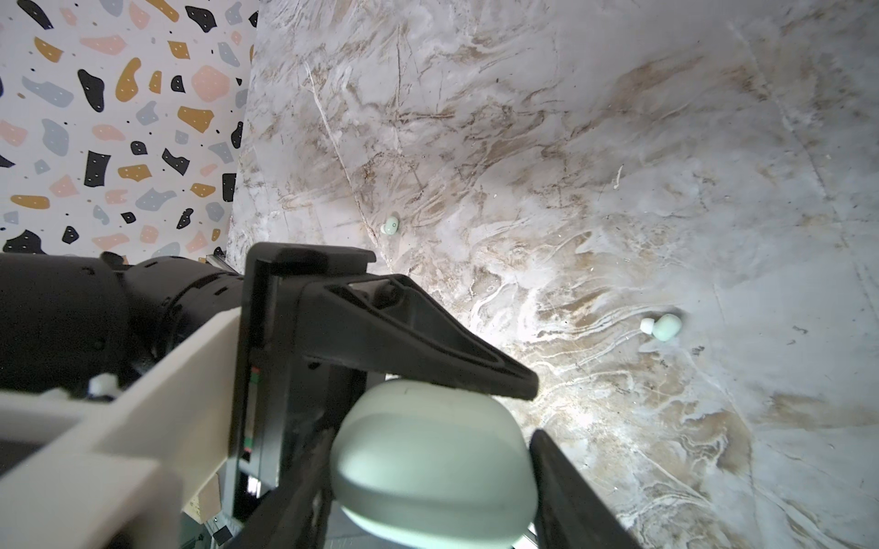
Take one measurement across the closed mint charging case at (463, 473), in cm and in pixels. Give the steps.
True size ≈ 5.6 cm
Edges: (332, 448), (536, 488)
Size in the image = √((536 - 332)² + (488 - 448)²) = 208 px
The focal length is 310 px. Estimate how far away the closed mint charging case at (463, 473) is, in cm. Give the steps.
Distance = focal length · true size / size in the image = 310 · 5.6 / 208 = 8.3 cm
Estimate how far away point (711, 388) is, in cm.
24.0
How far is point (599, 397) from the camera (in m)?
0.281
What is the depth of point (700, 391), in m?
0.243
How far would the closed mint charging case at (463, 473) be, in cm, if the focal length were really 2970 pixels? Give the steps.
Distance = focal length · true size / size in the image = 2970 · 5.6 / 208 = 80.0 cm
